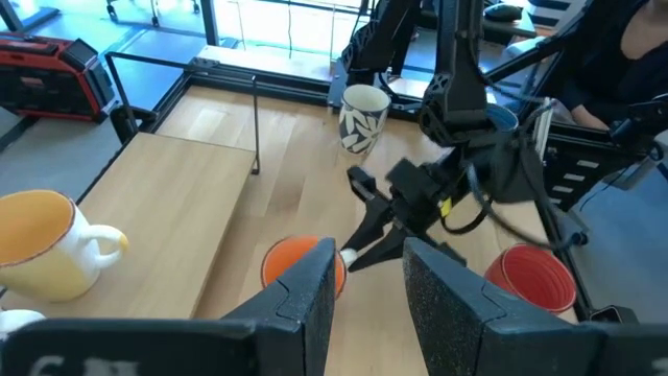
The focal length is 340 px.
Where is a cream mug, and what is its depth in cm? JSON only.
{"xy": [52, 259], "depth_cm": 29.9}
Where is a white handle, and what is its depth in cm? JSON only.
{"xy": [98, 231], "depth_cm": 32.9}
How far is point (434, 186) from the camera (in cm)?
34.8
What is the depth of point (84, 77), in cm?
156.6
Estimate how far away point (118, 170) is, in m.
0.48
